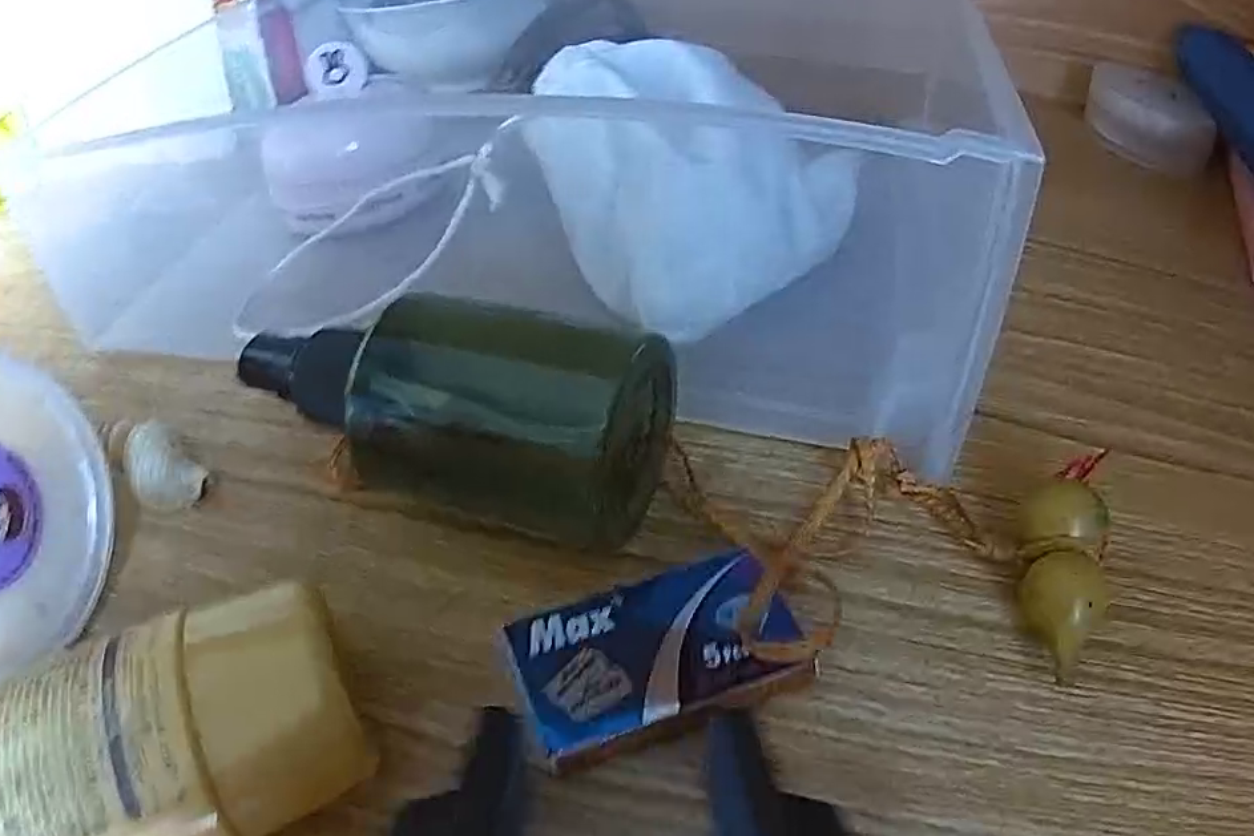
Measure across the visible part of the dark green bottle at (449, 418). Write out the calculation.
Real size ≈ 3.7 cm
Opposite edges: (434, 502), (472, 302)
Apparent size = √((472 − 434)² + (502 − 302)²) = 204 px
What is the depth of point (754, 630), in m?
0.133
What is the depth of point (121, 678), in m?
0.110
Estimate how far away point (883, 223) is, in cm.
12.0
